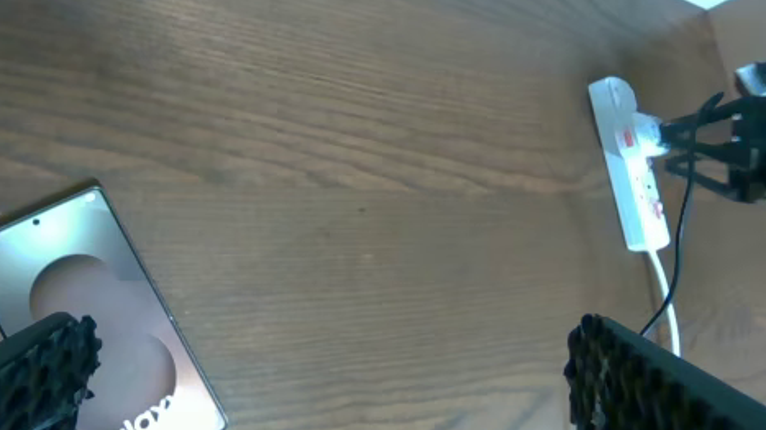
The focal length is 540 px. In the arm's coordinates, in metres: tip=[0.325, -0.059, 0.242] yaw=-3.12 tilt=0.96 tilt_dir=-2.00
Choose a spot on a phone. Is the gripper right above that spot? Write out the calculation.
Phone: at (51, 261)
Where the gripper would land: (91, 353)
Error right in the image ~ -0.029 m
Error up in the image ~ 0.046 m
Image right, in the arm's axes = (cos(yaw), sin(yaw)) = (cos(-3.12), sin(-3.12)) = (-1.000, -0.022)
Image up, in the arm's axes = (-sin(yaw), cos(yaw)) = (0.022, -1.000)
Move = error right * image right + error up * image up = -0.029 * (-1.000, -0.022) + 0.046 * (0.022, -1.000) = (0.030, -0.045) m
Target = tip + move = (0.325, -0.059) + (0.030, -0.045) = (0.355, -0.104) m
Length of the move = sqrt(0.030**2 + (-0.045)**2) = 0.054 m
Lined up (within 0.02 m)? 0.054 >= 0.02, so no
